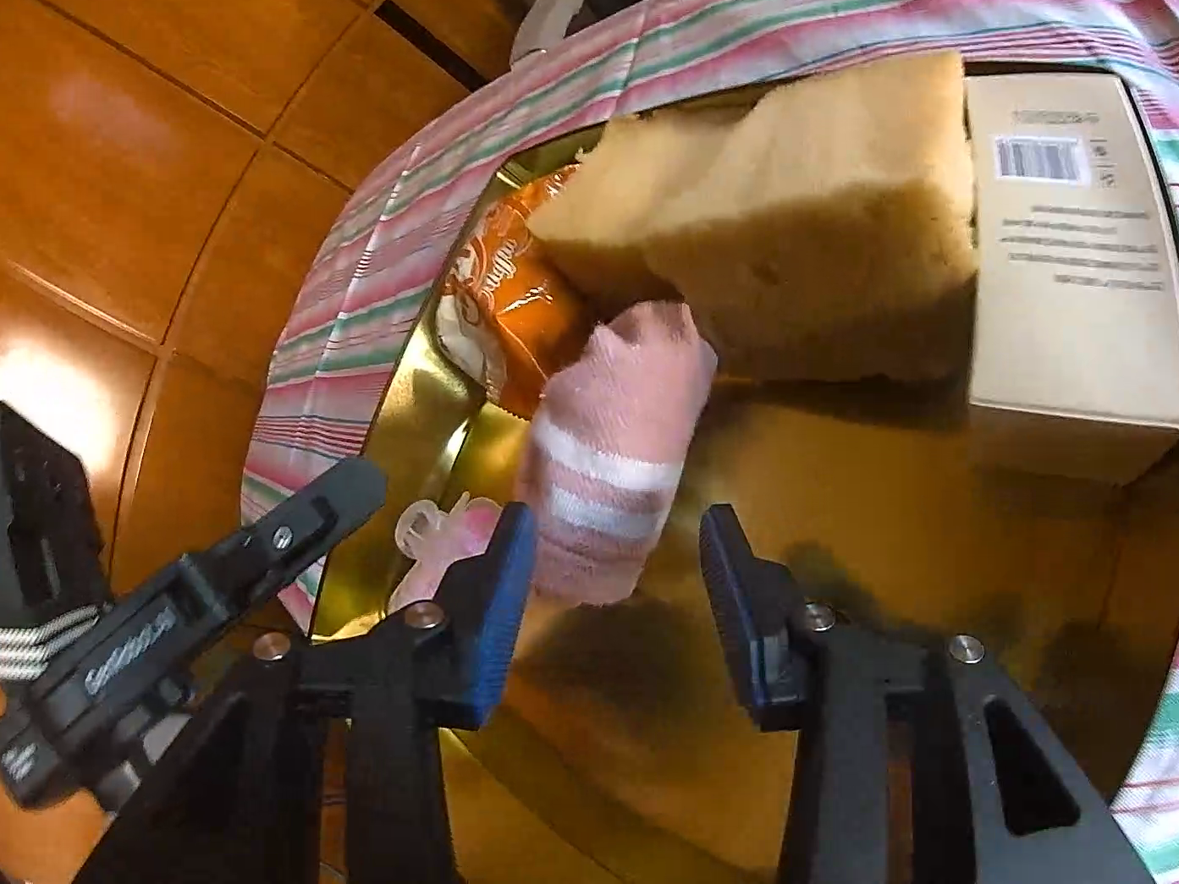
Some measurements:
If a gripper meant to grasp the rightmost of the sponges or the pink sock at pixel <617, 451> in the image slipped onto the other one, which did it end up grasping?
The pink sock.
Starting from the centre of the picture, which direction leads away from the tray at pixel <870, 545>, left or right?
Left.
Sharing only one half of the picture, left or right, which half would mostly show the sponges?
Right.
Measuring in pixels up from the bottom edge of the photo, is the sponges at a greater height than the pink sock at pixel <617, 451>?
Yes.
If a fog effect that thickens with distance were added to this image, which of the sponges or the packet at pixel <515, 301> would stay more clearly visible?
The sponges.
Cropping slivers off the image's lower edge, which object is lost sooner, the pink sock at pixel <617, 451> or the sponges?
The pink sock.
